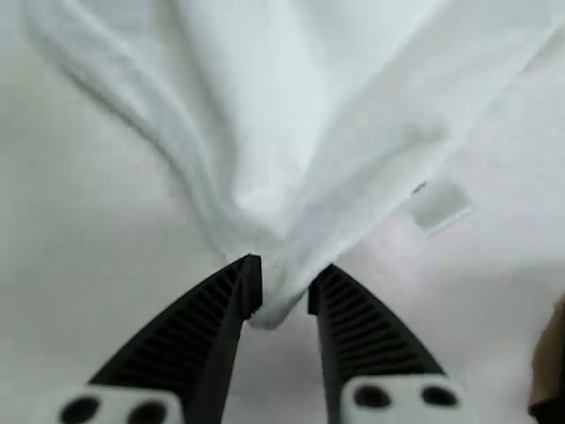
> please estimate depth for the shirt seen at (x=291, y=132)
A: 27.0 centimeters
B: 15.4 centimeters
B
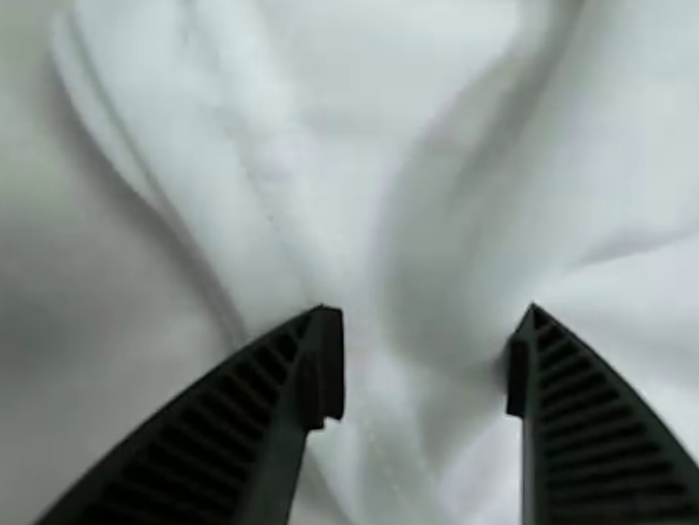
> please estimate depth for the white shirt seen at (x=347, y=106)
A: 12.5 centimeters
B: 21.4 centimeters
A
